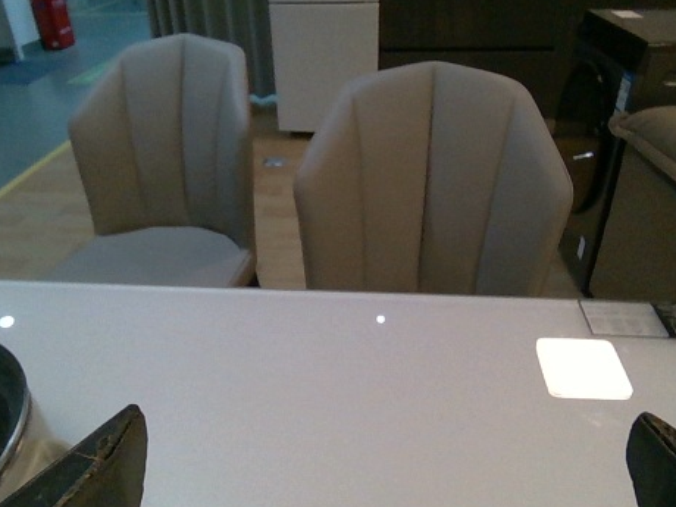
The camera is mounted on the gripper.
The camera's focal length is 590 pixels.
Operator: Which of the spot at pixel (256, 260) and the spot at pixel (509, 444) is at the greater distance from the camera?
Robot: The spot at pixel (256, 260) is further away.
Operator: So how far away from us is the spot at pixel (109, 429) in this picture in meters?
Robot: The spot at pixel (109, 429) sits about 0.087 m away.
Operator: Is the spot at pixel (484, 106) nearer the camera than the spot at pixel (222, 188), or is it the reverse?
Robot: Going with the spot at pixel (484, 106).
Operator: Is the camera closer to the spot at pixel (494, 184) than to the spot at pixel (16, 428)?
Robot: no
